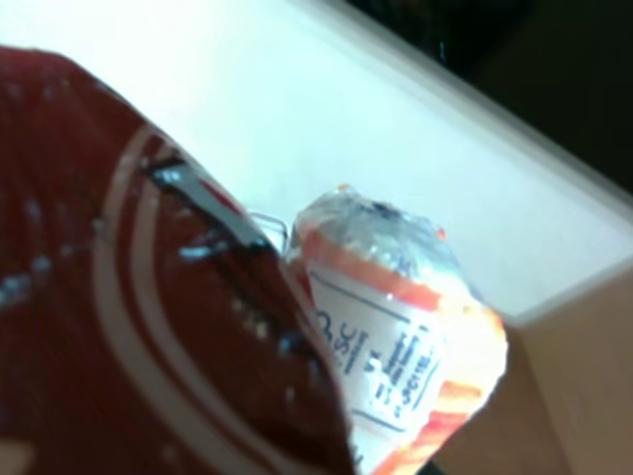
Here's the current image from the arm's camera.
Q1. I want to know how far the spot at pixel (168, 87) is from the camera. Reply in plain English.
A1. Depth: 54.6 cm.

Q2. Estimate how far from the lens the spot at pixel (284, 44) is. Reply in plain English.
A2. It's about 52.2 cm away.

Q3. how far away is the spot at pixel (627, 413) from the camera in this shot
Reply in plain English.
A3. About 83.2 cm from the camera.

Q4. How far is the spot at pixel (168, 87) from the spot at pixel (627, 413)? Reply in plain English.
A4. roughly 97.5 cm

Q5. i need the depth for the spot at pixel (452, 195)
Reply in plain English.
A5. 73.7 cm, roughly.

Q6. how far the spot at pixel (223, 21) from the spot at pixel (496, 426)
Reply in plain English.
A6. roughly 83.9 cm

